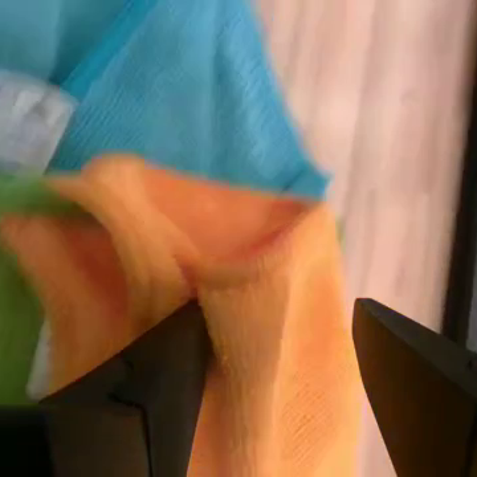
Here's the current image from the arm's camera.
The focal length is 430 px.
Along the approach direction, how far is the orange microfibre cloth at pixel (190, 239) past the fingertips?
0.6 inches
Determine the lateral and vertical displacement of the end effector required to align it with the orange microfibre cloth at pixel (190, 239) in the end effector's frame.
left: 1.0 inches, up: 0.6 inches
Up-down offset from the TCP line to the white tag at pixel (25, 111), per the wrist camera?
up: 1.9 inches
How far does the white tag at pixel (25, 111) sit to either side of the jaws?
left: 2.6 inches
